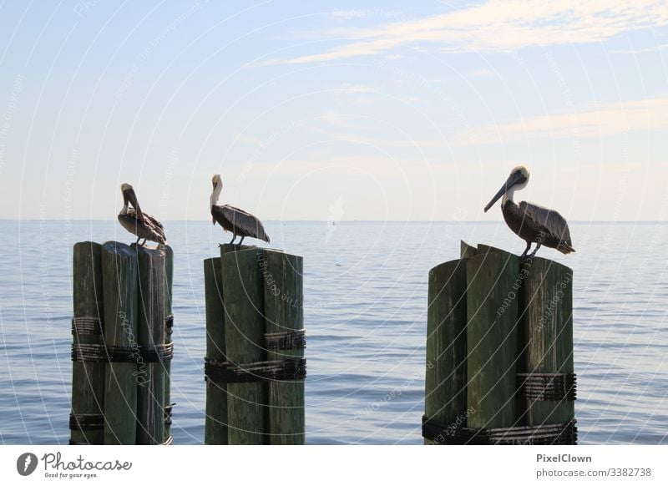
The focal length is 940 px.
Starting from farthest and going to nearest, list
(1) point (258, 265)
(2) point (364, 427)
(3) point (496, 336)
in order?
(2) point (364, 427) > (1) point (258, 265) > (3) point (496, 336)

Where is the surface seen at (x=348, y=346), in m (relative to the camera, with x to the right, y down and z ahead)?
(0.36, 2.54, 23.05)

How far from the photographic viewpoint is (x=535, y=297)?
7258 millimetres

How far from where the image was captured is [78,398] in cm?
1008

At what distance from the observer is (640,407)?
703 inches

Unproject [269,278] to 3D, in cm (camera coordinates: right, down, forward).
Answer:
(-62, 34, 899)

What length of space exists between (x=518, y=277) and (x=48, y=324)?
22032mm

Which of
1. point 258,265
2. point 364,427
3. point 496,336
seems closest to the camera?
point 496,336

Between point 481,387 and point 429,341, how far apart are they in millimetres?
593

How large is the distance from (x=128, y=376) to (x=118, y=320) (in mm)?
621

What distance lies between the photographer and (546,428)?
7395 mm

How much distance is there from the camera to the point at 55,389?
18.8 metres

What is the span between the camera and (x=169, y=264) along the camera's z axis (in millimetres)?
12023

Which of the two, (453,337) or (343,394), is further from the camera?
(343,394)

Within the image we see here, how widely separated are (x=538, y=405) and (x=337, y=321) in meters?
20.4

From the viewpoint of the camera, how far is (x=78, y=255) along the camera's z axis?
10039mm

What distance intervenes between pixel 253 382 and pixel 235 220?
561 centimetres

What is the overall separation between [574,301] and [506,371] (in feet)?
86.9

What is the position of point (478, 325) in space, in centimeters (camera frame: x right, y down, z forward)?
(113, 64, 727)

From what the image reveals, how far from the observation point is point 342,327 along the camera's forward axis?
2609 cm

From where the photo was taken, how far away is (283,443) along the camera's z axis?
30.0ft

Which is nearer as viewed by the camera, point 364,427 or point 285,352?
point 285,352

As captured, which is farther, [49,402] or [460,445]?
[49,402]
